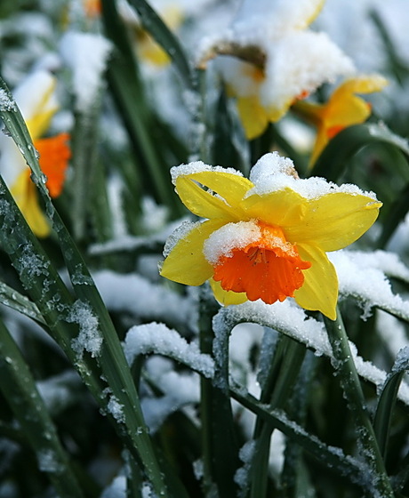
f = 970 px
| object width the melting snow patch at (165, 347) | 1.0 cm |
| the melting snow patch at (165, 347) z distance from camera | 35.3 cm |
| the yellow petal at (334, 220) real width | 1.8 cm |
